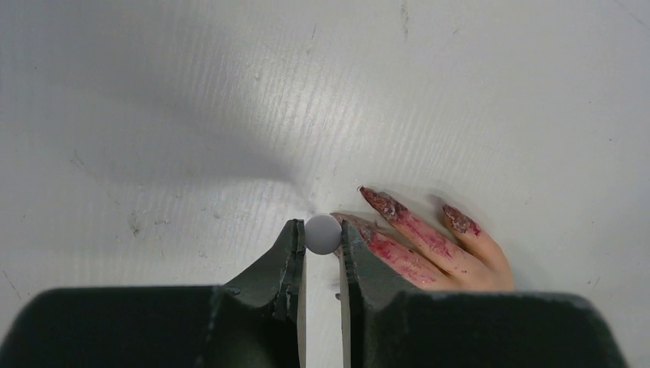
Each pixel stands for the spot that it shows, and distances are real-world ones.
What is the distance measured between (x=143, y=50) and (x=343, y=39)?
3.42 inches

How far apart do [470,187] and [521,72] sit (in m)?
0.079

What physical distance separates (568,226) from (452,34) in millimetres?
224

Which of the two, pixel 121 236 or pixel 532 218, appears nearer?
pixel 121 236

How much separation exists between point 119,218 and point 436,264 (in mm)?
181

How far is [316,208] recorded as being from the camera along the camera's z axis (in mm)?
193

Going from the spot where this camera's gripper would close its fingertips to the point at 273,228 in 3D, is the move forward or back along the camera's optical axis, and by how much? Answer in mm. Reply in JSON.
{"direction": "forward", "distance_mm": 39}

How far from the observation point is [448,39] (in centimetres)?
17.9

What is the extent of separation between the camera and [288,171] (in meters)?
0.177

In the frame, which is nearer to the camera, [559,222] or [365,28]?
[365,28]

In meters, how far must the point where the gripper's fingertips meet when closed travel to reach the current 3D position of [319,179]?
0.043

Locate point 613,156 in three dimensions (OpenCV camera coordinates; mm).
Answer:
(242, -26, 280)

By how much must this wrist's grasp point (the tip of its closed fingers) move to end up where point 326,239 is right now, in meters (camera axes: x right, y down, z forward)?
(0.001, 0.002, -0.021)

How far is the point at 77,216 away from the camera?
0.149 meters

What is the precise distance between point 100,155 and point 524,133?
25.2 cm

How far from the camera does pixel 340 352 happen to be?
253 mm

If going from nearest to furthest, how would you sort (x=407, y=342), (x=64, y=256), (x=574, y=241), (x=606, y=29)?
(x=407, y=342) → (x=64, y=256) → (x=606, y=29) → (x=574, y=241)

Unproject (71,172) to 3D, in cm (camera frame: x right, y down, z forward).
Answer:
(-11.0, -0.6, 14.1)

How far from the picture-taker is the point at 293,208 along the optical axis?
0.187 m

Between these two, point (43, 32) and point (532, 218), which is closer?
point (43, 32)

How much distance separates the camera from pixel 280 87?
157 mm

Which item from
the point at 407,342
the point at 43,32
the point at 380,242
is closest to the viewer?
the point at 407,342

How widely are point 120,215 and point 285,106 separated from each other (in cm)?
9.3

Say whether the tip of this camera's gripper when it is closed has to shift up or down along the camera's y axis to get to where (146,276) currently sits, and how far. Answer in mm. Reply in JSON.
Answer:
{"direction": "down", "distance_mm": 28}

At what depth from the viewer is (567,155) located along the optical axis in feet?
0.842

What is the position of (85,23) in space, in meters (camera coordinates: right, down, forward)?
(-0.091, -0.061, 0.123)

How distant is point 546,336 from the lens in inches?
1.22
